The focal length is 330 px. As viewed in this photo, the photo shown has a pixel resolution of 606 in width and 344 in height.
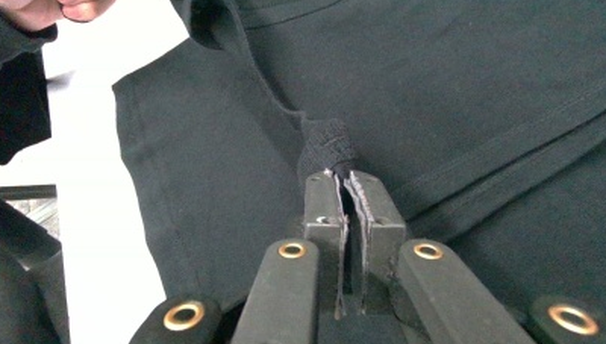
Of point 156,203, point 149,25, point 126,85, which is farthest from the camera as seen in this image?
point 149,25

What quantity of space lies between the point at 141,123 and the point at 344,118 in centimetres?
16.6

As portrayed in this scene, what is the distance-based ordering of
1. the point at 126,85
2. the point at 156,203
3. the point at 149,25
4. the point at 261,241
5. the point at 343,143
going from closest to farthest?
the point at 343,143 → the point at 261,241 → the point at 156,203 → the point at 126,85 → the point at 149,25

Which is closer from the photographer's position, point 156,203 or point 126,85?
point 156,203

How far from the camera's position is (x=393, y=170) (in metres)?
0.17

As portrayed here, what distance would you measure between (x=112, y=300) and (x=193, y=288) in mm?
56

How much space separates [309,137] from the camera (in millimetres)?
144

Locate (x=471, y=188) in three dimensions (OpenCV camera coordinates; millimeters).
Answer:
(78, 8, 150)

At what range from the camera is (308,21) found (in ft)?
0.83

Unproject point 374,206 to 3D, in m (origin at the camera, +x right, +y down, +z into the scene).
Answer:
(0.018, 0.009, 0.082)

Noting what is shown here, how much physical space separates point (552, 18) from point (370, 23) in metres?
0.11

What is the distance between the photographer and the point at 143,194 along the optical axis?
8.65 inches

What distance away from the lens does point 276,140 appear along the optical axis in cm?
20.6

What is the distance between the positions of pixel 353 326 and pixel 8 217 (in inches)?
19.92

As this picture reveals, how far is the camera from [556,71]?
16.5cm

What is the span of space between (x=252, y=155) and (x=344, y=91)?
71mm

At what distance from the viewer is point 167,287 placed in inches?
6.94

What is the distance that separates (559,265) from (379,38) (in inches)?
6.55

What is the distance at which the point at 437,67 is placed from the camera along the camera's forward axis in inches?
7.65

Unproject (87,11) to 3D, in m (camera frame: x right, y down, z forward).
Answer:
(-0.166, -0.124, 0.254)

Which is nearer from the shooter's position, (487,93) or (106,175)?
(487,93)

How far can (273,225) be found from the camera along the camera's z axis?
17.5 cm
